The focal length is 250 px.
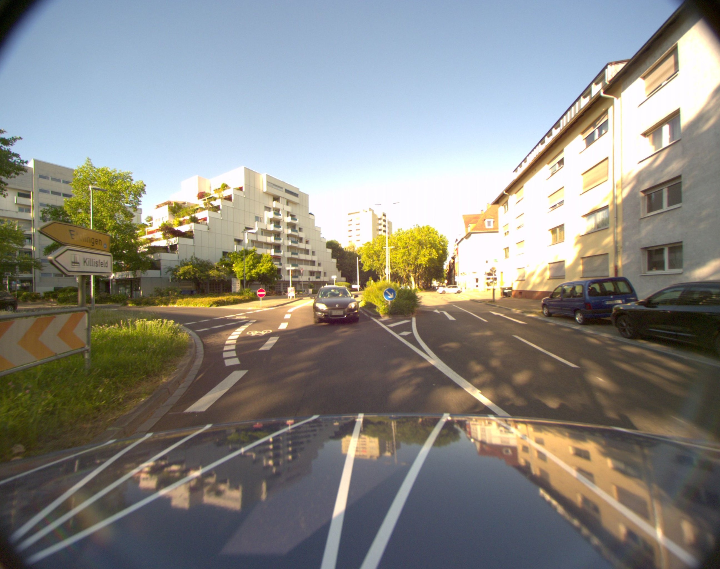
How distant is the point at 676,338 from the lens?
19.3ft

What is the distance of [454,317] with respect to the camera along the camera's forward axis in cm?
1246

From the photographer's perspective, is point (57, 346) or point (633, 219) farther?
point (633, 219)

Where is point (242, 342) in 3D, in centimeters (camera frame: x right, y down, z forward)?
(-355, 165, 758)

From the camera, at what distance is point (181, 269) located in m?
35.0

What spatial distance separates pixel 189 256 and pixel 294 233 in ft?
76.6

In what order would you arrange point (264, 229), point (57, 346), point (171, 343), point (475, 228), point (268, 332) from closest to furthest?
point (57, 346), point (171, 343), point (268, 332), point (475, 228), point (264, 229)

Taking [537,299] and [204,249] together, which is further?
[204,249]

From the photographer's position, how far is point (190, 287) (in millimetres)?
42427

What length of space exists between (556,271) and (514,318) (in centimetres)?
1110

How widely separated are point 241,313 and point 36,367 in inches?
470

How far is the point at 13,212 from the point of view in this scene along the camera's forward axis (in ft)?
181

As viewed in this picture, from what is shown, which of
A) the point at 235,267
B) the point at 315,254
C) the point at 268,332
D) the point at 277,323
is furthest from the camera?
the point at 315,254

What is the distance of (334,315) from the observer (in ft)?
29.8

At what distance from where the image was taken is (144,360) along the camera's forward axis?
15.9ft

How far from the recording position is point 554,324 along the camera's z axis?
11.0m

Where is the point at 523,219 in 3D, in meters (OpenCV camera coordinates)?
(16.61, -6.88, 25.86)

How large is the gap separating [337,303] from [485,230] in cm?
4633

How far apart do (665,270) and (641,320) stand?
25.7ft

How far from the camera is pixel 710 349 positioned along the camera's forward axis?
5.17m

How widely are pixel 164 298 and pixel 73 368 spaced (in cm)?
2235

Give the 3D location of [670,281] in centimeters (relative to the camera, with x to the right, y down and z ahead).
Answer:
(1328, -26, 1085)
